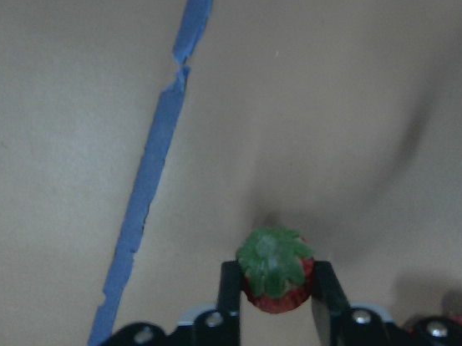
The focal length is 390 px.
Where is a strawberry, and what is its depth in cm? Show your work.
Pixel: (274, 257)
Edges: (275, 227), (275, 312)
Size in the image = 312 − 227 = 85 px
Physical size ≈ 3.1 cm
Depth = focal length × physical size / size in the image = 390 × 3.1 / 85 = 14.2 cm
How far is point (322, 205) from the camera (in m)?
0.168
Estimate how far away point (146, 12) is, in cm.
14.9
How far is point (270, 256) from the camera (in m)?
0.139
